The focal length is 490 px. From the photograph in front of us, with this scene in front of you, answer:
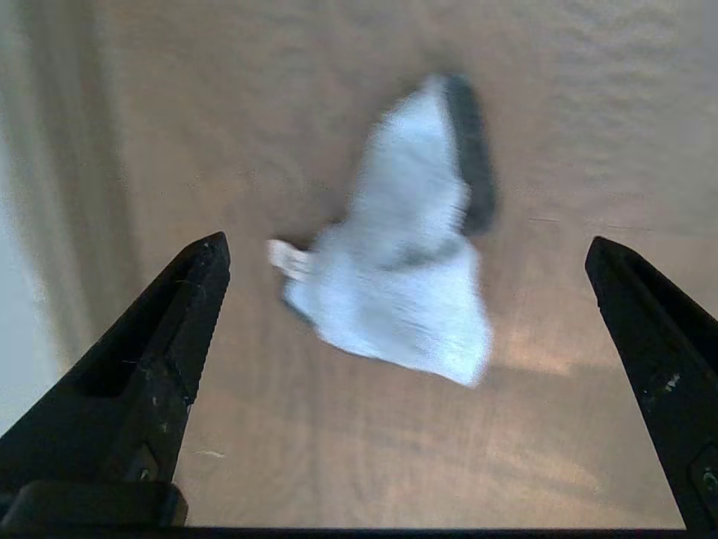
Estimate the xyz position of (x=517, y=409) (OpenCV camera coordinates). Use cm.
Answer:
(10.7, 9.5, 32.9)

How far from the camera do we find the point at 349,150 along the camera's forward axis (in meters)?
0.266

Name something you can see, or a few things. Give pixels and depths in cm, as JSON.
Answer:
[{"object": "cloth", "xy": [405, 276], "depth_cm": 23.4}]

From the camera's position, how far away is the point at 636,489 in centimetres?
34.3

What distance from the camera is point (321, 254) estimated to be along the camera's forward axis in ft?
0.879

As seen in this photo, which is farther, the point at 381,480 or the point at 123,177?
the point at 381,480

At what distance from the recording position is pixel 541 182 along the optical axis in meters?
0.261

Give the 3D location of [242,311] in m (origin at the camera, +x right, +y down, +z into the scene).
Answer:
(-0.077, 0.028, 0.323)

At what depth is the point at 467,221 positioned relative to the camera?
0.891 feet

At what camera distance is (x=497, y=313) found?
29.9 cm

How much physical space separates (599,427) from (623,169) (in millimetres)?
177

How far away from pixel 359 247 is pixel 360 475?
21.7 cm

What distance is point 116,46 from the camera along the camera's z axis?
10.23 inches

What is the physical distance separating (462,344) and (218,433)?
222 millimetres

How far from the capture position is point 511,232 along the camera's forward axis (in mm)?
275

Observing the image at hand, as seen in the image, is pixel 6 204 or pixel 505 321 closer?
pixel 6 204

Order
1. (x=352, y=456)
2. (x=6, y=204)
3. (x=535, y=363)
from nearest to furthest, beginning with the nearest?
(x=6, y=204), (x=535, y=363), (x=352, y=456)

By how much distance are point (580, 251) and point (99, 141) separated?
0.902 ft
